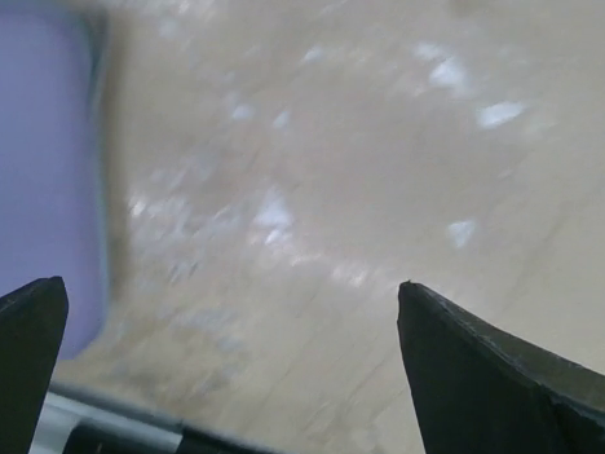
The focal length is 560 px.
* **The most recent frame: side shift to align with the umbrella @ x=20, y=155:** 10.1 cm left
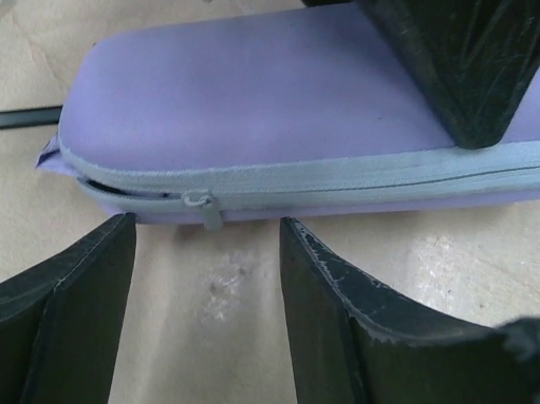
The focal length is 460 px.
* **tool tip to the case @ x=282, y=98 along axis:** 1.9 cm
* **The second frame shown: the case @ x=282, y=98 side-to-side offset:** 2.3 cm right
